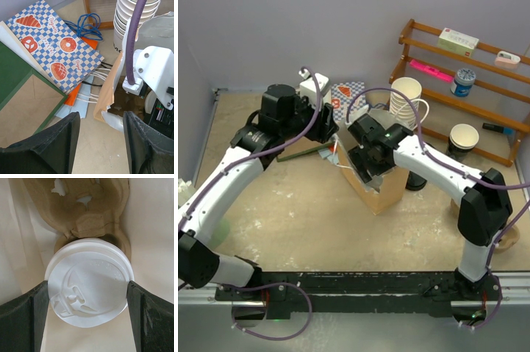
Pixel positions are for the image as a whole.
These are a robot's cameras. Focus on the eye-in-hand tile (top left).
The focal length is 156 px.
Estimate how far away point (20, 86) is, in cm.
35.5
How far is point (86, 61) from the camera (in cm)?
41.8
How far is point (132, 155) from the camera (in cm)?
10.8
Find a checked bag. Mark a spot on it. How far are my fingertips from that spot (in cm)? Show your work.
Where the fingertips would meet: at (102, 114), depth ≈ 14.8 cm
Checked bag: at (55, 47), depth ≈ 42.4 cm
Forward = object depth - fingertip depth = 42.4 - 14.8 = 27.6 cm
Right of the fingertips ≈ -14.1 cm
Down from the fingertips ≈ -13.7 cm
Distance = √(forward² + right² + down²) = √(27.6² + (-14.1)² + (-13.7)²) = 33.9 cm
